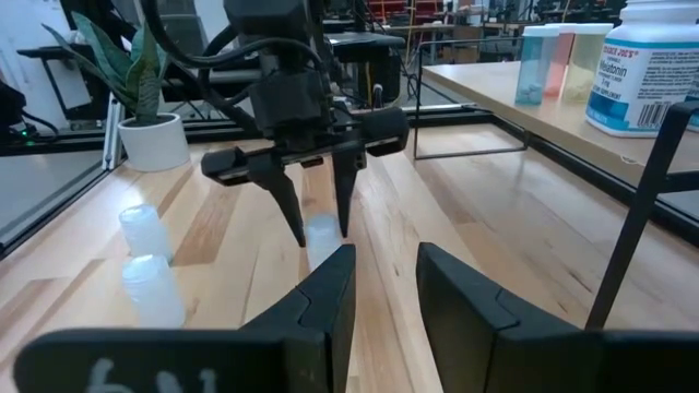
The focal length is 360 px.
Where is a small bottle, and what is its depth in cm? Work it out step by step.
Pixel: (540, 36)
Edge pixels: (531, 103), (541, 26)
Size in the image = sqrt((541 - 531)**2 + (103 - 26)**2) = 78 px
Real size ~ 6.1 cm
Depth = focal length * real size / size in the image = 360 * 6.1 / 78 = 28.2 cm
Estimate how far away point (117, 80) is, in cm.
55.5
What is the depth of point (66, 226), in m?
0.446
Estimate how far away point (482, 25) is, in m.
2.992
